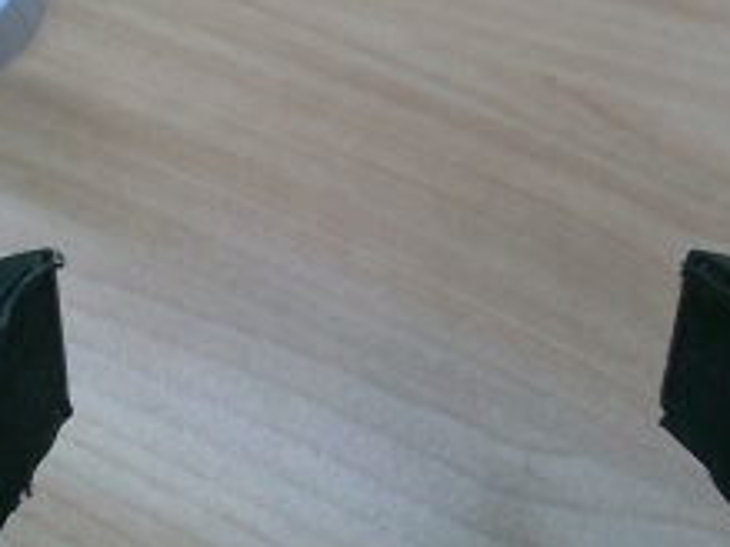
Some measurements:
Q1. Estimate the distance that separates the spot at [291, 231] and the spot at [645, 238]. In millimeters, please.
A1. I'd say 83 mm.

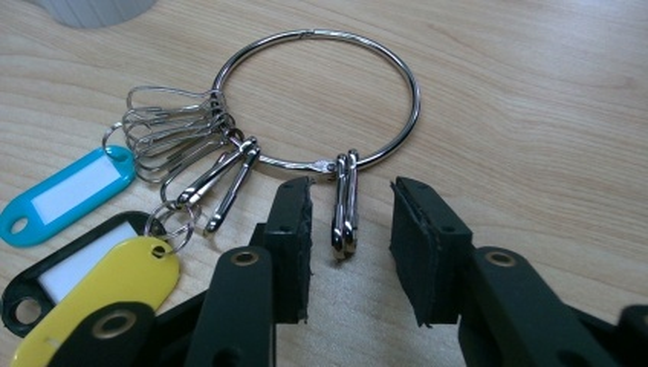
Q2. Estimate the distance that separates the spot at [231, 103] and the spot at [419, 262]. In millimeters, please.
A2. I'd say 105 mm.

